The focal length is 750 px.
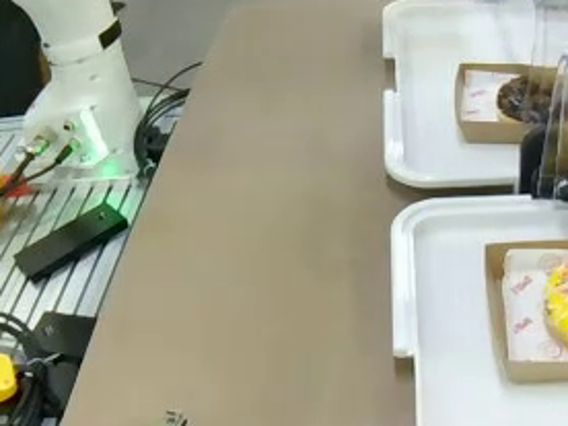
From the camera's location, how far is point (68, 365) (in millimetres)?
773

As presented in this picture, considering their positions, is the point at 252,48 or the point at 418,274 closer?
the point at 418,274

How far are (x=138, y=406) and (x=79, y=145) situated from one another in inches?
23.65

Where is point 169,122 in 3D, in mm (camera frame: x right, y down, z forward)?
(-176, -138, 1130)

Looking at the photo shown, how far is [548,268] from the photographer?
57.5 cm

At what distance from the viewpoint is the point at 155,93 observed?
1.294 meters

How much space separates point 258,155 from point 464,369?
0.366 meters

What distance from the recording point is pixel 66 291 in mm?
897

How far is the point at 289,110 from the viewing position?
2.845 ft

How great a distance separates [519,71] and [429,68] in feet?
0.371

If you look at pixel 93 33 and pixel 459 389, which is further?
pixel 93 33

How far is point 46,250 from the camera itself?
942mm

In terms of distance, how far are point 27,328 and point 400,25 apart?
0.614 meters

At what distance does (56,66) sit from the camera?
1029 mm

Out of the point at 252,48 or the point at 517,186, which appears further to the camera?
the point at 252,48

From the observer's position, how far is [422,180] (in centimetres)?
68.2

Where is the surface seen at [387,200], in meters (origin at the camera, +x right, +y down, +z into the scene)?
(0.098, -0.012, 0.702)

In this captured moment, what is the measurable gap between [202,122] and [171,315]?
0.319 meters

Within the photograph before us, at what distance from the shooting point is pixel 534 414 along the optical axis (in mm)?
478

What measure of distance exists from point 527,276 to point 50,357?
505mm

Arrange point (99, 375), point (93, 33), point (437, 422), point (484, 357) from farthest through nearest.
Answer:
point (93, 33) → point (99, 375) → point (484, 357) → point (437, 422)

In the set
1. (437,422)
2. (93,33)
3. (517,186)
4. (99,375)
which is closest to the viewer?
(437,422)

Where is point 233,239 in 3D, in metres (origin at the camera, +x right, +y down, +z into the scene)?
(-0.047, 0.025, 0.692)
